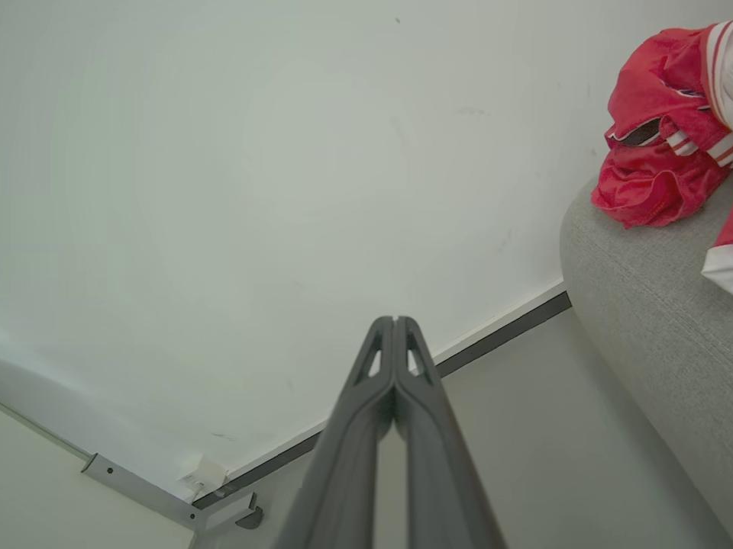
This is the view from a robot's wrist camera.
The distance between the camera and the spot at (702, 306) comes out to 0.21 m.
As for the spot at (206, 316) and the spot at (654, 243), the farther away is the spot at (206, 316).
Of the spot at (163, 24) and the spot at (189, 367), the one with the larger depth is the spot at (189, 367).
